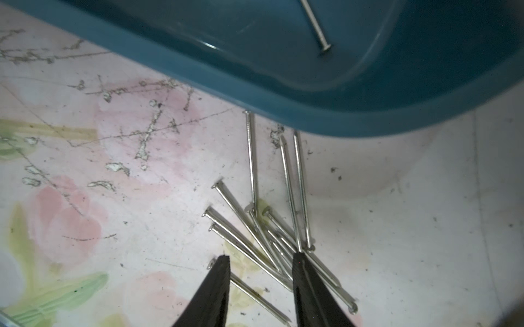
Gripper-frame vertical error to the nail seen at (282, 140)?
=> The up/down offset of the nail seen at (282, 140) from the tool axis, in the gripper's own frame, is 0.05 m up.
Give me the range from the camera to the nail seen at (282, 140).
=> In camera coordinates, the nail seen at (282, 140) has a depth of 0.11 m.
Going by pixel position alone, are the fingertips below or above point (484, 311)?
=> In the photo, the fingertips are above point (484, 311).
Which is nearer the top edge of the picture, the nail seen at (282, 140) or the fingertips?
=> The nail seen at (282, 140) is closer to the top edge than the fingertips.
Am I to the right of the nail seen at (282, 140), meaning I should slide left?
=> No
